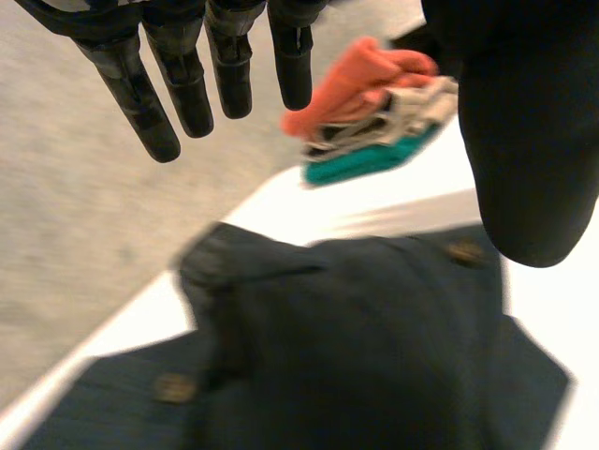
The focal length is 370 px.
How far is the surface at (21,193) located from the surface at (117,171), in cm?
15.2cm.
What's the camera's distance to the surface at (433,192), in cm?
42.3cm.
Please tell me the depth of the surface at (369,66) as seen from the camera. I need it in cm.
50.1cm.
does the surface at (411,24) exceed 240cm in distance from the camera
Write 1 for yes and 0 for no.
0
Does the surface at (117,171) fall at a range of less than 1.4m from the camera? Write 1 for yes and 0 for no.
1
